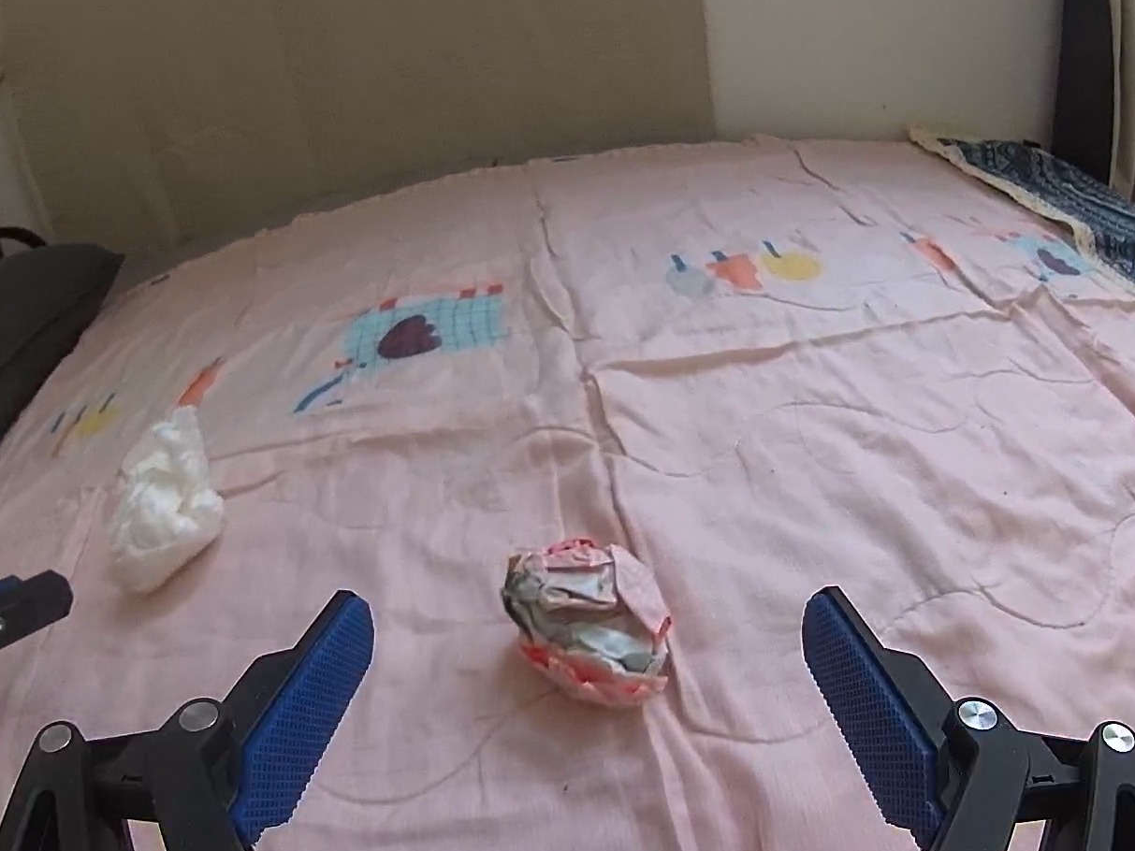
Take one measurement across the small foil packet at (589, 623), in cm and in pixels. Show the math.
Physical size ~ 4.8 cm
Edges: (519, 647), (663, 599)
Size in the image = sqrt((663 - 519)**2 + (647 - 599)**2) = 152 px
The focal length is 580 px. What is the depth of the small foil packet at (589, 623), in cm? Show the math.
Distance from the camera = focal length * physical size / size in the image = 580 * 4.8 / 152 = 18.3 cm
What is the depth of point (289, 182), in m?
0.733
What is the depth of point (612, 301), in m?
0.372
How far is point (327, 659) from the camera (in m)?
0.091
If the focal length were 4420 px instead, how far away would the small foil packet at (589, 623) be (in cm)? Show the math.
Distance from the camera = focal length * physical size / size in the image = 4420 * 4.8 / 152 = 139.6 cm
